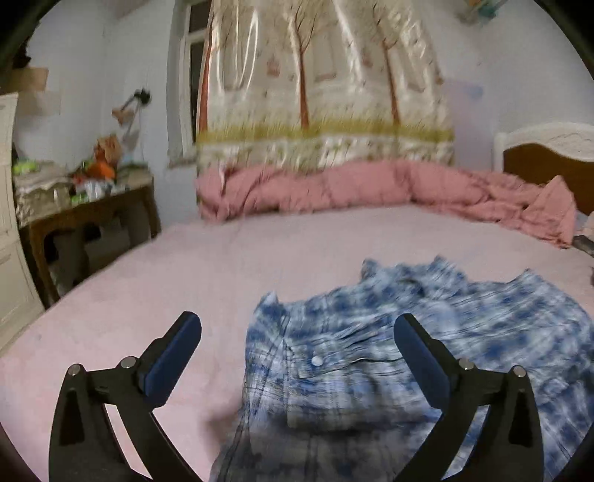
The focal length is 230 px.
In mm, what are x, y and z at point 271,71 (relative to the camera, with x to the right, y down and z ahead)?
(-127, -937, 939)

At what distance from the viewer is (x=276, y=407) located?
5.61 inches

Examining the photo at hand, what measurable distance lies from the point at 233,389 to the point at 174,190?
1.32 m

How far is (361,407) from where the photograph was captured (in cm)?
13.9

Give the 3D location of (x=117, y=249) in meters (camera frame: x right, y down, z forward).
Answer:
(-1.075, 0.013, 1.076)

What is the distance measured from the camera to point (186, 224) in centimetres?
86.5

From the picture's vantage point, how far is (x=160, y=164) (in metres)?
1.16

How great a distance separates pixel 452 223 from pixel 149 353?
0.79 meters

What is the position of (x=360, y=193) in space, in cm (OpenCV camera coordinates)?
(25.0, -20.9, 83.7)

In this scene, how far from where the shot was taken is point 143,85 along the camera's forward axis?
0.96 meters

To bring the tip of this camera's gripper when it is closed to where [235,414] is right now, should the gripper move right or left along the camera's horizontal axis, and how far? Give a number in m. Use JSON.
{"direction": "left", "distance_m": 0.051}

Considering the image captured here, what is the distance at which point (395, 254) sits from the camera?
449 mm

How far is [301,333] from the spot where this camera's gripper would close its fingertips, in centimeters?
12.9

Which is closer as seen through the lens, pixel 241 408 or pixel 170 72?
pixel 241 408

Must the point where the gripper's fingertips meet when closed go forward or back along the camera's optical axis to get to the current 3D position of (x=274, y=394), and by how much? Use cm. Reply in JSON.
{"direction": "forward", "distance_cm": 2.3}

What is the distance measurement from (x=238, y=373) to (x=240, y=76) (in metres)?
1.24

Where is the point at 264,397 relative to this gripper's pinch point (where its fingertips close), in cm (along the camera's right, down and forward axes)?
(-2.4, 8.3, 2.0)

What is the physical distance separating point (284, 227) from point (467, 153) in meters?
1.29

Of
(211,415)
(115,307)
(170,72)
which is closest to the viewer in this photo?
(211,415)

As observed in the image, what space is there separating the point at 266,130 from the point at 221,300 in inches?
38.42

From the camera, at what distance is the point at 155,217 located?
3.999 feet

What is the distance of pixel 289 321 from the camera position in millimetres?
274

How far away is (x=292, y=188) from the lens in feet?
2.85

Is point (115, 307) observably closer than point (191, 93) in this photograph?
Yes

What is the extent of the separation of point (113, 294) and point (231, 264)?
27.2 cm

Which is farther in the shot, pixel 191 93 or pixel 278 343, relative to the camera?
pixel 191 93

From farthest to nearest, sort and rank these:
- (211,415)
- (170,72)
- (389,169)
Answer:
1. (170,72)
2. (389,169)
3. (211,415)
